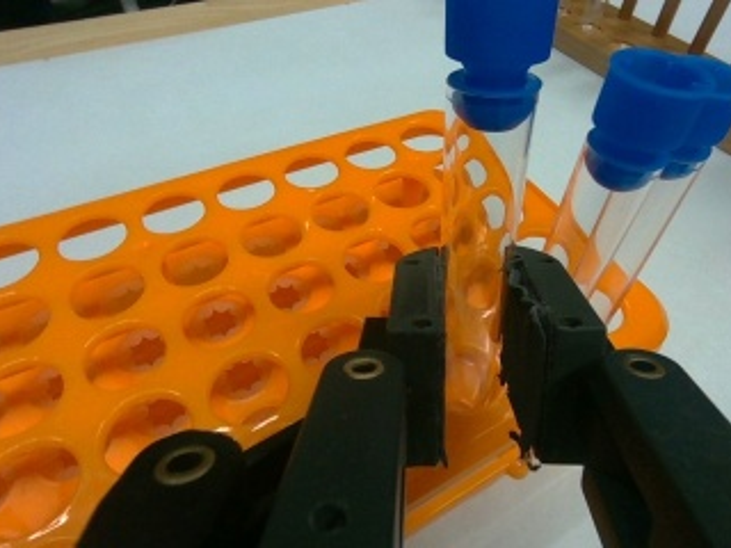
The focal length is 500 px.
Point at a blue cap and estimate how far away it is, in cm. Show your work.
Position in the image: (654, 92)
Edge pixels: (624, 190), (667, 53)
Size in the image = √((667 - 624)² + (190 - 53)²) = 144 px
Actual size ≈ 2.3 cm
Distance = focal length × actual size / size in the image = 500 × 2.3 / 144 = 8.0 cm
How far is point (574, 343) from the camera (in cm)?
7.4
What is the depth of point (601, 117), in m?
0.082
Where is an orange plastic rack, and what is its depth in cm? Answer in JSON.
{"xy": [156, 309], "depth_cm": 12.8}
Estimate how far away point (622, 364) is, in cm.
7.2
